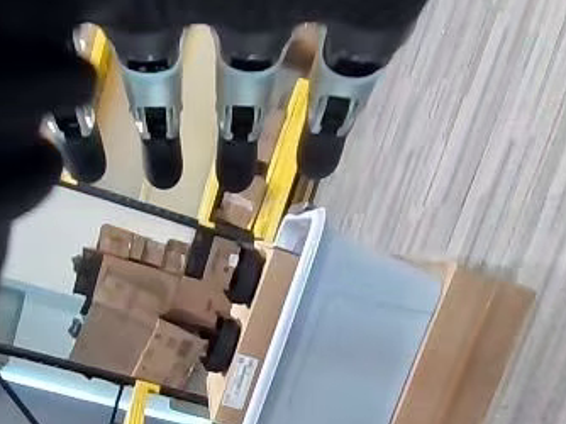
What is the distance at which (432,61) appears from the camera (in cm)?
184.3

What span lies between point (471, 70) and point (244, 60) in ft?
4.967

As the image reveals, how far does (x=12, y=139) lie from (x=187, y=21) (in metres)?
0.041

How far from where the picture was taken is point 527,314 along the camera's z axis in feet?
3.280

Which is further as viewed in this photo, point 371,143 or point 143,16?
point 371,143

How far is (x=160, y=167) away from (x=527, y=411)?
35.83 inches

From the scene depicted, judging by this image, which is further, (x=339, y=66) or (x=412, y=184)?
(x=412, y=184)

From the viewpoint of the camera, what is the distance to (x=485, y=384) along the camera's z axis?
0.958 meters

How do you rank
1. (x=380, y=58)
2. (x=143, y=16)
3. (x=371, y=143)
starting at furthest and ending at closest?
(x=371, y=143) → (x=380, y=58) → (x=143, y=16)

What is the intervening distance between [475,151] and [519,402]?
647 millimetres

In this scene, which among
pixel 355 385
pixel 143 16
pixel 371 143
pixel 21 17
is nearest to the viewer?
pixel 21 17

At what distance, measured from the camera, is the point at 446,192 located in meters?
1.467

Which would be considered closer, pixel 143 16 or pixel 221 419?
pixel 143 16

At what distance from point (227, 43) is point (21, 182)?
0.101 metres

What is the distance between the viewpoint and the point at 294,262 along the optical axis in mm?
1004

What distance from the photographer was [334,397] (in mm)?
913

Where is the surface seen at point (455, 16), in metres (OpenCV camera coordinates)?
(0.478, -0.551, 1.807)

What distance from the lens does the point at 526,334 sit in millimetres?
999

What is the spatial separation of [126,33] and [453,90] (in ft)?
5.319

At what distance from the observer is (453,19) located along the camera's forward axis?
5.910ft

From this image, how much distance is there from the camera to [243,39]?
15.4 cm

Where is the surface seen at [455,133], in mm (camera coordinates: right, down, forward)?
(427, -191, 1546)

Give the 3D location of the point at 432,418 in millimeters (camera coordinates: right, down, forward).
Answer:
(256, 354, 940)
